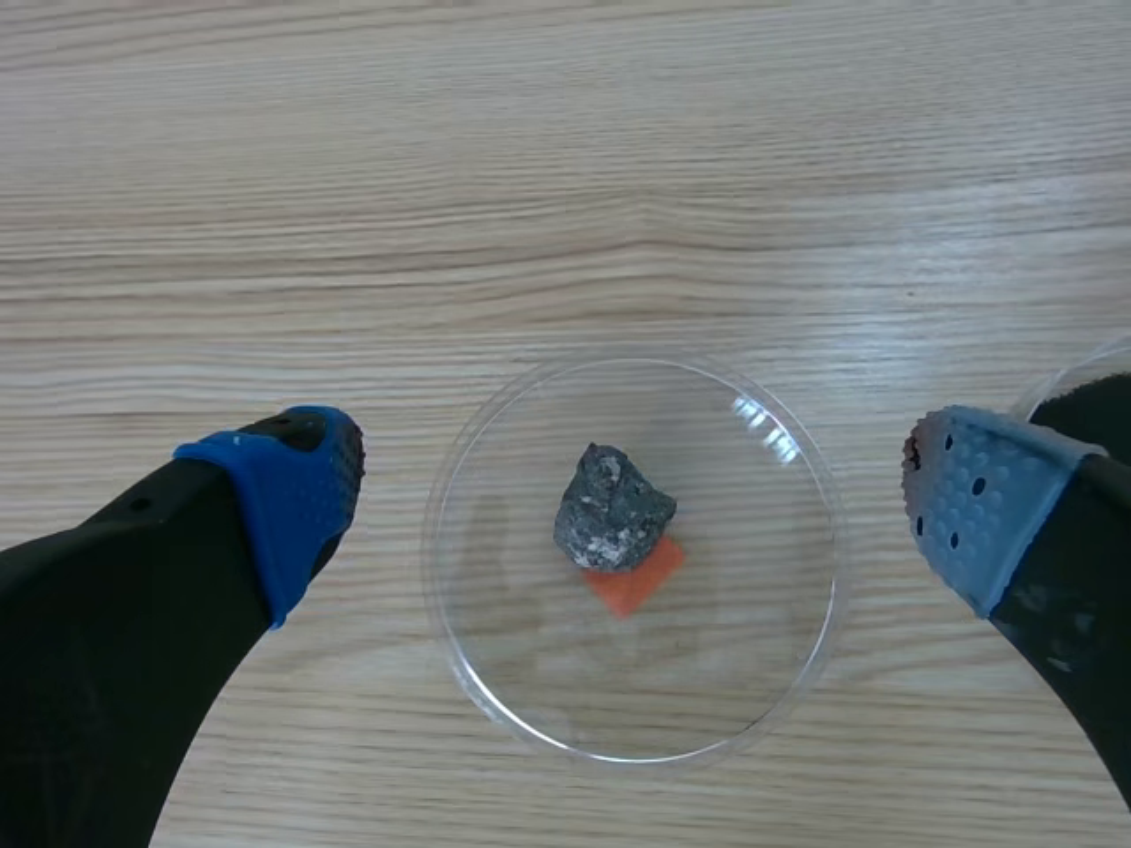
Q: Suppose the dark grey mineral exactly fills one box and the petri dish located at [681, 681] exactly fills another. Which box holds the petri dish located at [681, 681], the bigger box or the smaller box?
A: The bigger box
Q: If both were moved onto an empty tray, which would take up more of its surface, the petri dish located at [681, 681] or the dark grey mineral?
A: The petri dish
